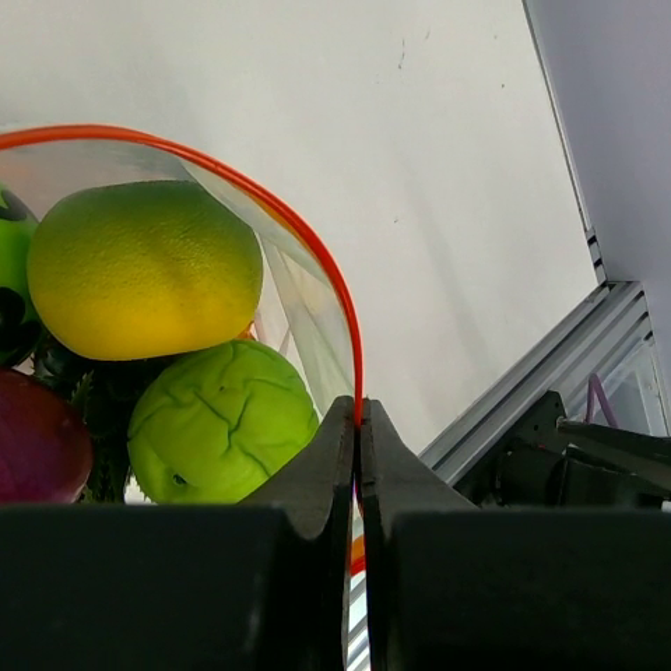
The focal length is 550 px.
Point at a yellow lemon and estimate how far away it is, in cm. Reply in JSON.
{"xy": [144, 269], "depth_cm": 16.5}
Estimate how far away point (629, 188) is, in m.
0.62
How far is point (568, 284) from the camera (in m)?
0.59
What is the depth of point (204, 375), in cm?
18.7
